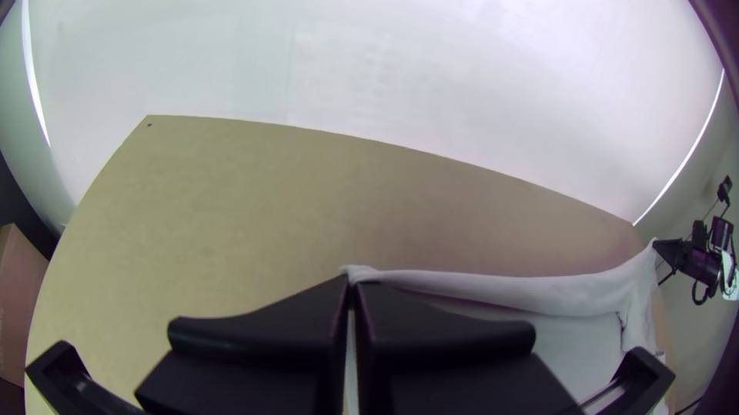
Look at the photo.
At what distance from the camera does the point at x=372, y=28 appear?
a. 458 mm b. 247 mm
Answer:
b
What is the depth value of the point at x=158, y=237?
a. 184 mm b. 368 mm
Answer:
a
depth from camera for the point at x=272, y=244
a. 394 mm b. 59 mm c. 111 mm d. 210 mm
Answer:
d
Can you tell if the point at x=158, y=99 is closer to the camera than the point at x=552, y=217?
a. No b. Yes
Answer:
b
